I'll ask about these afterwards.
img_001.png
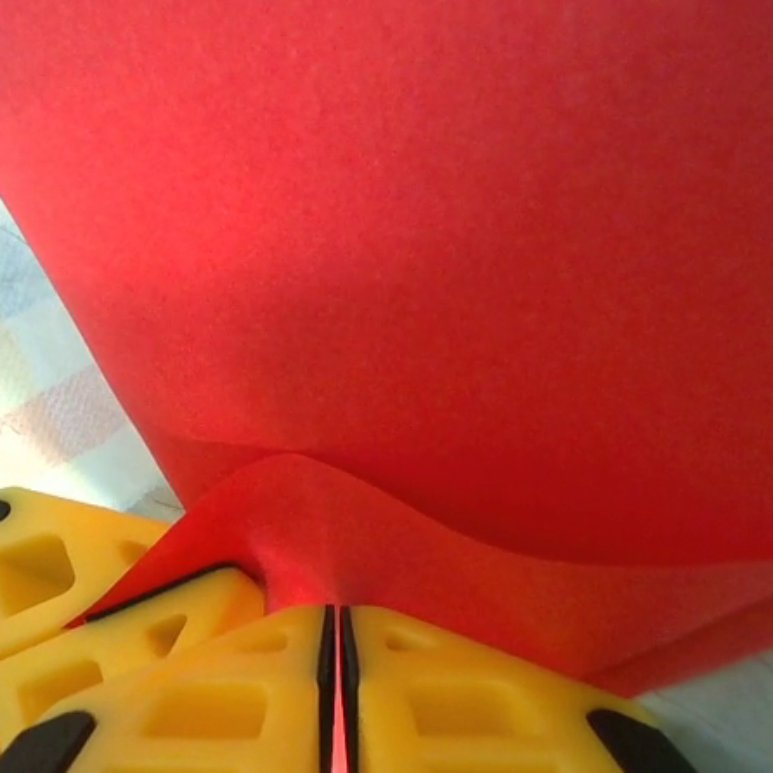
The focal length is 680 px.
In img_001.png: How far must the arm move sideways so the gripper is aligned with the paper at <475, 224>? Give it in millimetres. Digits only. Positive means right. 9
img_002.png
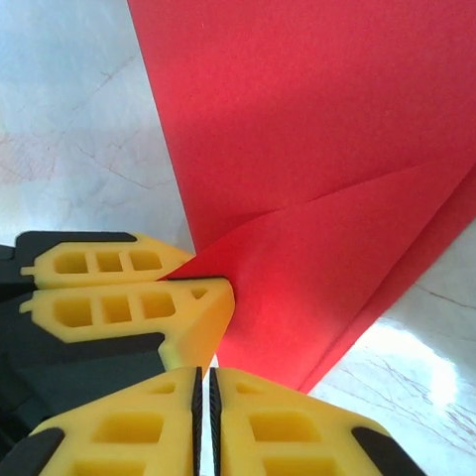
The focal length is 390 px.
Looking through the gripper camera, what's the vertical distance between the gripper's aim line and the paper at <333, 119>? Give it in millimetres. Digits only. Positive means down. -56
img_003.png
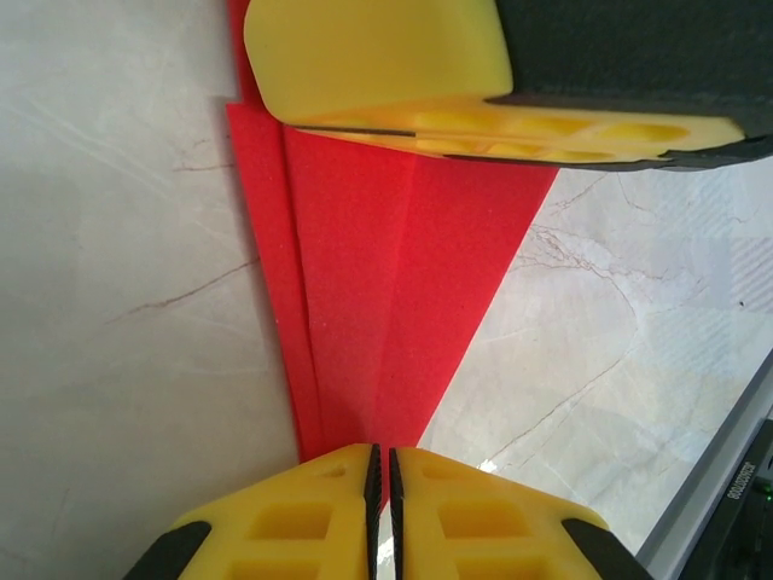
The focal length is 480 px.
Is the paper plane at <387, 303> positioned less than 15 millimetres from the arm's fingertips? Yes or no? No
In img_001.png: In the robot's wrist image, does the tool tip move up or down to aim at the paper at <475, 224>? up
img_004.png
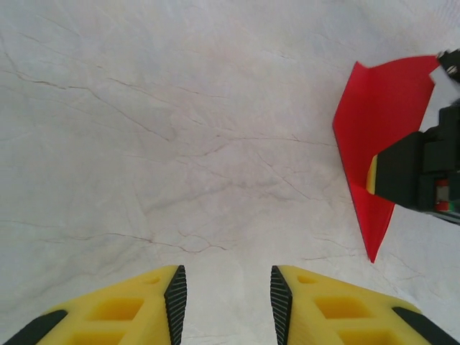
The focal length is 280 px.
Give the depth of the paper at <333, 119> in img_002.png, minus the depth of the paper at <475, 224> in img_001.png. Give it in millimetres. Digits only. 49
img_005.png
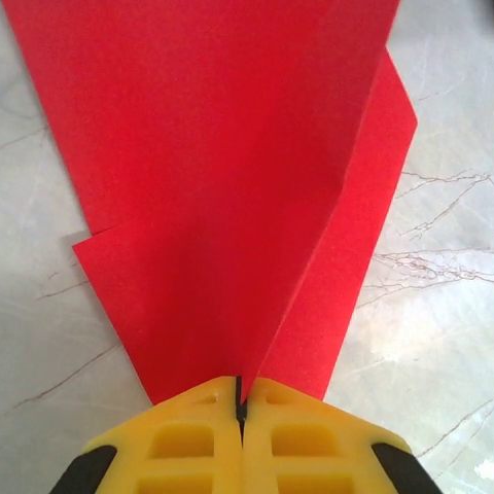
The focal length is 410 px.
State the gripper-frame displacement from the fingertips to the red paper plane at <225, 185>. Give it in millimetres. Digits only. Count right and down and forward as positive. -4, -42, 31
